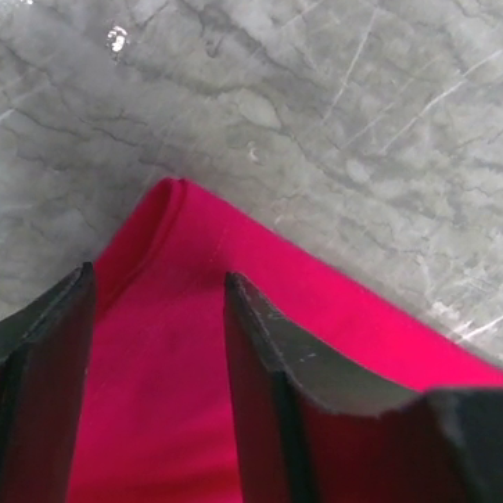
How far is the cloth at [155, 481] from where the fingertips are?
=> 101 millimetres.
